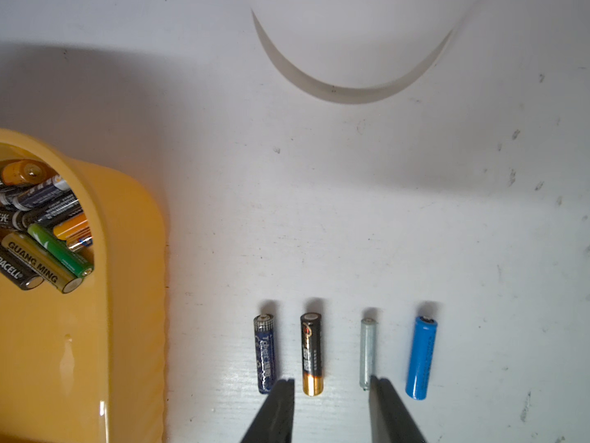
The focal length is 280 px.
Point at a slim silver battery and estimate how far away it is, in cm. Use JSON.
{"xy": [367, 324], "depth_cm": 18.3}
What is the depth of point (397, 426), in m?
0.071
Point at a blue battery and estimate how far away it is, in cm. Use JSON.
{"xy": [425, 331], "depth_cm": 17.7}
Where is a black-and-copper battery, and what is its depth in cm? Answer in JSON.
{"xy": [310, 320], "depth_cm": 17.9}
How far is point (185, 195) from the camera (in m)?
0.185
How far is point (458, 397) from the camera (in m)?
0.193
